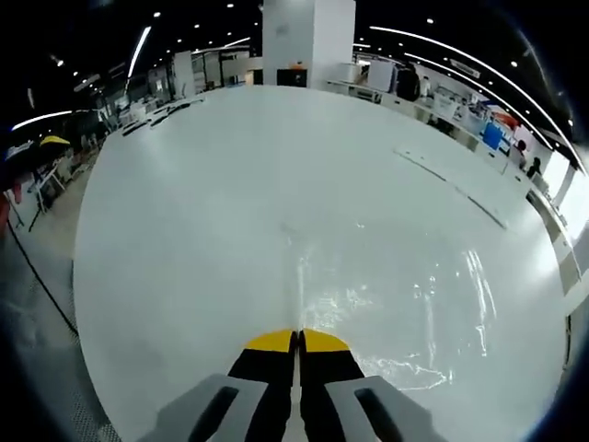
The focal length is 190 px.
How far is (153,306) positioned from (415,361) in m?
0.220

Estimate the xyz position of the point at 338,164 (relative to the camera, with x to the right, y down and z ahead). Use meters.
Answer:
(0.066, -0.112, 0.280)

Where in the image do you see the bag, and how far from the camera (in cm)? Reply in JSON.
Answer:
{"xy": [405, 295], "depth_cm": 14.5}

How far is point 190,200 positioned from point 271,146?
17.5 cm

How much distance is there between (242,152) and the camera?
299 mm

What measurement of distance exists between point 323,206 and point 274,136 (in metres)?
0.226

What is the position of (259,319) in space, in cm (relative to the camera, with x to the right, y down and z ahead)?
(-2.6, 6.0, 13.2)

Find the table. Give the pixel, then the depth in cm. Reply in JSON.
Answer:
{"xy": [184, 212], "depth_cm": 20.1}

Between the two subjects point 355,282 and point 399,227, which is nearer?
point 355,282

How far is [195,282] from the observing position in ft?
0.480

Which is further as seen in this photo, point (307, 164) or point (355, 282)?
point (307, 164)

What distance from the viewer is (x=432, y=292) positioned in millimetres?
146

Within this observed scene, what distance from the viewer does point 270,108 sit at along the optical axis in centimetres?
53.4

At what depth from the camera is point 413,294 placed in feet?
0.478

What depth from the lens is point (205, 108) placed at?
2.022 ft

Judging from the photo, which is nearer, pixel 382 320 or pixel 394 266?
pixel 382 320

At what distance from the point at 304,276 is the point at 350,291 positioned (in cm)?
4.0

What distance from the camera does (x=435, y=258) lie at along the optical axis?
17.2 cm

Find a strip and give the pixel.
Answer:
(484, 210)

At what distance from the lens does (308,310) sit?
13.8 centimetres
